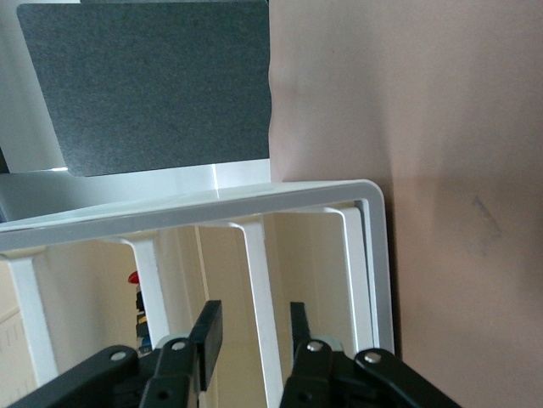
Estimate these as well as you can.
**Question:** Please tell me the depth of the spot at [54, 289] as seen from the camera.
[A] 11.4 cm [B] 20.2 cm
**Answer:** [B]

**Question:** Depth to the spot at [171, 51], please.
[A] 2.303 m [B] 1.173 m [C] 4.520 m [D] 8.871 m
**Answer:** [A]

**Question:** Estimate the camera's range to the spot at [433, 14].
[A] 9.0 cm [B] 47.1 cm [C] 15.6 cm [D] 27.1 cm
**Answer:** [C]

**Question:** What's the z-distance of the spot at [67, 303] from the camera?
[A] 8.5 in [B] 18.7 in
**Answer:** [A]

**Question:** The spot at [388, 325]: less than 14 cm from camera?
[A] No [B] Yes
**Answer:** [A]

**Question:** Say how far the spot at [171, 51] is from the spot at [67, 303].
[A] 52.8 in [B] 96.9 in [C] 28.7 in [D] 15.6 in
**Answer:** [B]

